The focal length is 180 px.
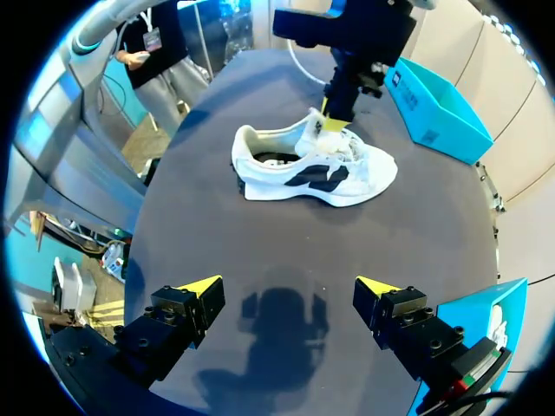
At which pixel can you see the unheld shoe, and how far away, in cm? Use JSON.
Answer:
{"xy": [307, 174], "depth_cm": 25.9}

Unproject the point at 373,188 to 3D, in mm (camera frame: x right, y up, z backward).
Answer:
(143, 42, -287)

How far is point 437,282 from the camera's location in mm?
258

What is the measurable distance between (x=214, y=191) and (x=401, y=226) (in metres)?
0.360

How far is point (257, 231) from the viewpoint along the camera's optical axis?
0.974ft

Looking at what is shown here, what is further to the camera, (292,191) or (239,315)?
(292,191)

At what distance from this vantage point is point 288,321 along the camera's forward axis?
0.803 ft

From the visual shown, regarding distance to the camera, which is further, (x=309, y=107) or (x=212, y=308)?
(x=309, y=107)

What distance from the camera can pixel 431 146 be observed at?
37.4cm

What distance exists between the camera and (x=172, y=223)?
0.300 meters

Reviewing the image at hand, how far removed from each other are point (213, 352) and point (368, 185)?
1.255ft

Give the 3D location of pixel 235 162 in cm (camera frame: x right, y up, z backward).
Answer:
(-7.8, 7.3, -24.7)

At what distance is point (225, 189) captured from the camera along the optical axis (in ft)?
1.068

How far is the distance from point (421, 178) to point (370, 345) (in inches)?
14.47

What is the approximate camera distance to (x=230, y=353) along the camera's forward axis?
8.68 inches

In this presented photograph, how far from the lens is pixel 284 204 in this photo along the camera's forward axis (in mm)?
315

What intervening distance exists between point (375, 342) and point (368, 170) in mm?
294
